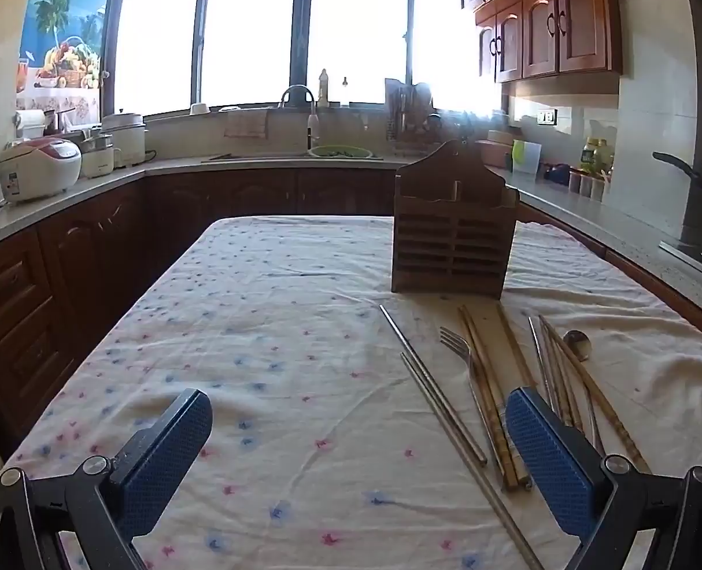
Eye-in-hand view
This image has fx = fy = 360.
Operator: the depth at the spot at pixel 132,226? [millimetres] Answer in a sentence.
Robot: I'd say 1310 mm.
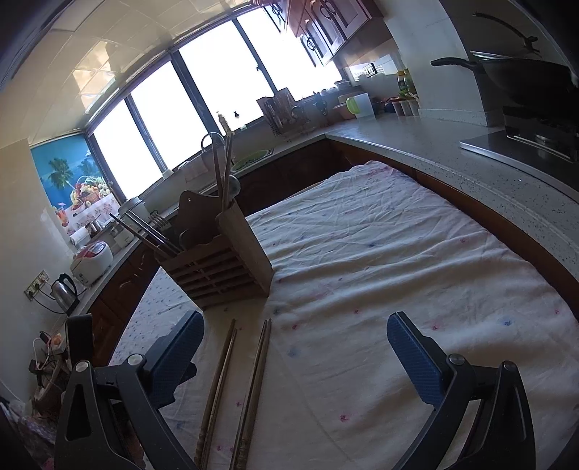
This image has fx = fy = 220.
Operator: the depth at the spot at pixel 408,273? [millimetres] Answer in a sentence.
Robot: I'd say 241 mm.
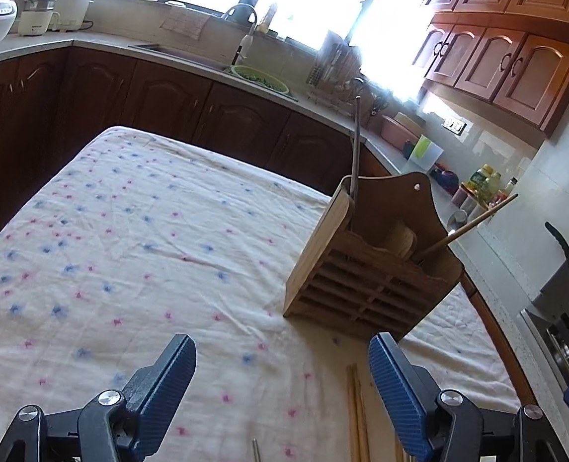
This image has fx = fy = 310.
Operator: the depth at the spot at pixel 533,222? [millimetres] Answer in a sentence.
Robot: I'd say 750 mm.
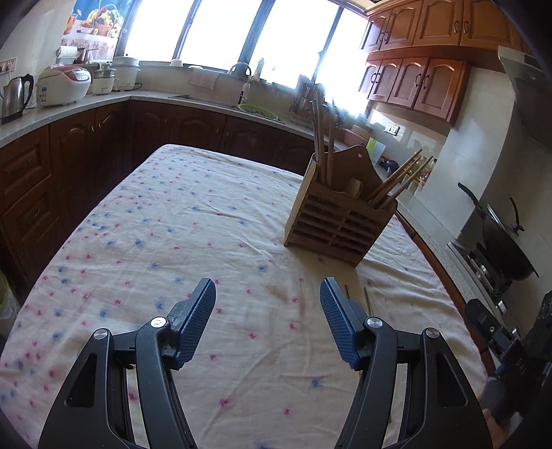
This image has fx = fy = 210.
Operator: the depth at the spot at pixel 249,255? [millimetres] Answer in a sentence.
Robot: I'd say 295 mm.
